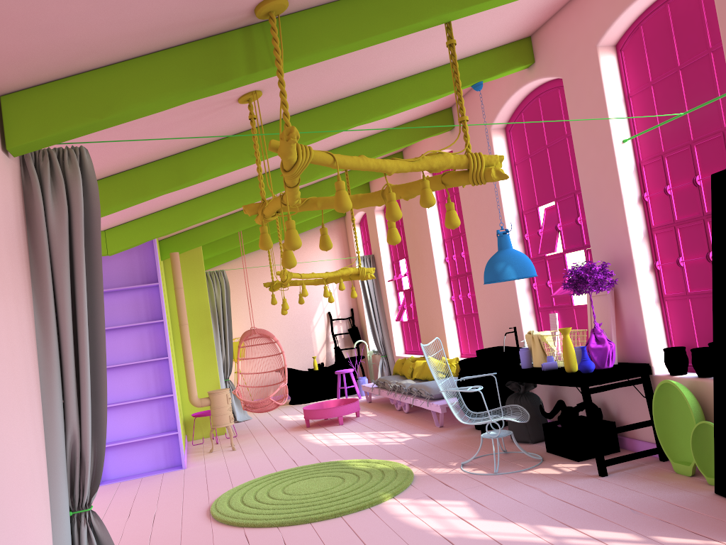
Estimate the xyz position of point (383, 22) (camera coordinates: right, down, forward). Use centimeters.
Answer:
(12, -155, 378)

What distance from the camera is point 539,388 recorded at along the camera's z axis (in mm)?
7128

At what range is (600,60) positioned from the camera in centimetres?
549

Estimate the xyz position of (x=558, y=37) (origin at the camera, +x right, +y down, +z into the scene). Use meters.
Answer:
(1.86, -2.31, 5.98)

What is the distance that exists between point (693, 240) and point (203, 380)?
7.52m

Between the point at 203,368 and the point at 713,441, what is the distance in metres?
7.52

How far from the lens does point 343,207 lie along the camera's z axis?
3402 millimetres

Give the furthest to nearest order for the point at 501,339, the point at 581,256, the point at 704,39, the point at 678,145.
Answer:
the point at 581,256, the point at 501,339, the point at 678,145, the point at 704,39

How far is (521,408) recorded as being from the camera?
21.5 ft

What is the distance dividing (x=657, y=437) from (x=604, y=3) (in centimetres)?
367

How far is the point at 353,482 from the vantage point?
581cm

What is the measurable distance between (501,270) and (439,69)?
2042mm

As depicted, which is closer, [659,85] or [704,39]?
[704,39]

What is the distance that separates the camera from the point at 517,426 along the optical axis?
6567 millimetres

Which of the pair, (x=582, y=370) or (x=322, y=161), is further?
(x=582, y=370)

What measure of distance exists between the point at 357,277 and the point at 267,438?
8.90 ft

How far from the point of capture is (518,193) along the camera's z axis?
24.3 ft

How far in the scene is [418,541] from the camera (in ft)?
14.0

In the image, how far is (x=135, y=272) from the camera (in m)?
8.10

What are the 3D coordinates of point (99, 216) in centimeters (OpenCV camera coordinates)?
(-149, -36, 355)

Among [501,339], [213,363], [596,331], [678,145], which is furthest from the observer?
[213,363]

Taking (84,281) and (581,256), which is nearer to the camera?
(84,281)

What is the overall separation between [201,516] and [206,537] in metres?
0.64
